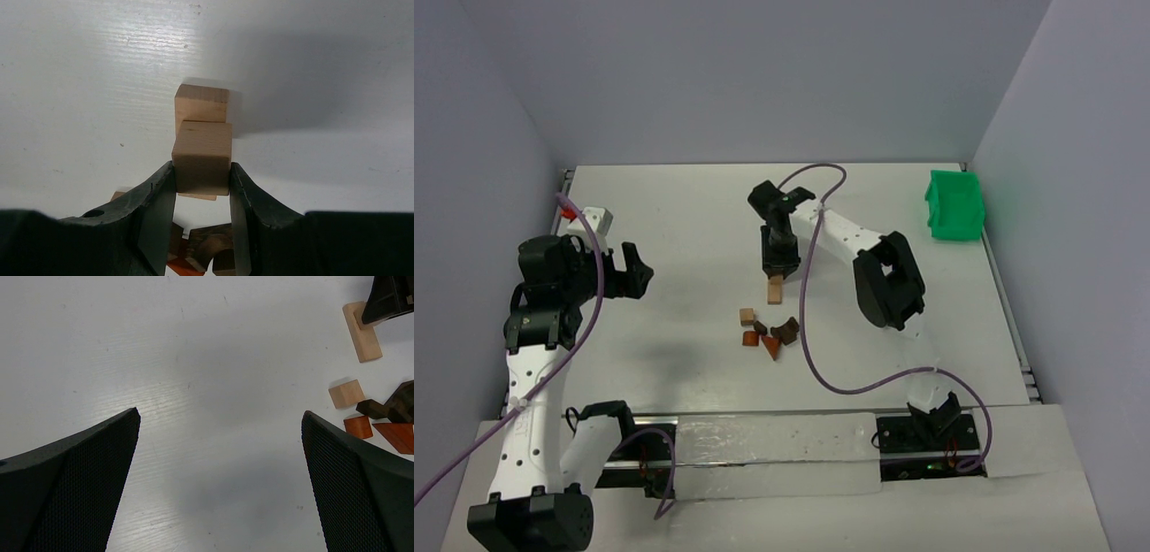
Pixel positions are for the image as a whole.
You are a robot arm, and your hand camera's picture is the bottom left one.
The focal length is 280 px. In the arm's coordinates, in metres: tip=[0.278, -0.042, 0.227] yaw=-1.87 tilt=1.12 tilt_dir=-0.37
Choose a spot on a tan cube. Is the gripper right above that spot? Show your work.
Tan cube: pixel (346, 393)
Spot straight below the gripper: (202, 433)
Error right in the picture ≈ 0.186 m
Error up in the picture ≈ 0.052 m
Picture right, in the arm's axes = (cos(yaw), sin(yaw)) = (cos(-1.87), sin(-1.87)) = (-0.295, -0.956)
Picture up, in the arm's axes = (-sin(yaw), cos(yaw)) = (0.956, -0.295)
Move = error right × picture right + error up × picture up = 0.186 × (-0.295, -0.956) + 0.052 × (0.956, -0.295) = (-0.005, -0.193) m
Target = tip + move = (0.278, -0.042) + (-0.005, -0.193) = (0.273, -0.235) m
Length of the move = √((-0.005)² + (-0.193)²) = 0.193 m
Lined up (within 0.02 m)? 0.193 ≥ 0.02, so no
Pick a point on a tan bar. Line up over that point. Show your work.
Tan bar: pixel (362, 337)
Spot straight below the gripper: (202, 433)
Error right in the picture ≈ 0.226 m
Error up in the picture ≈ 0.139 m
Picture right, in the arm's axes = (cos(yaw), sin(yaw)) = (cos(-1.87), sin(-1.87)) = (-0.295, -0.956)
Picture up, in the arm's axes = (-sin(yaw), cos(yaw)) = (0.956, -0.295)
Move = error right × picture right + error up × picture up = 0.226 × (-0.295, -0.956) + 0.139 × (0.956, -0.295) = (0.066, -0.257) m
Target = tip + move = (0.278, -0.042) + (0.066, -0.257) = (0.344, -0.299) m
Length of the move = √(0.066² + (-0.257)²) = 0.265 m
Lined up already (within 0.02 m)? 0.265 ≥ 0.02, so no
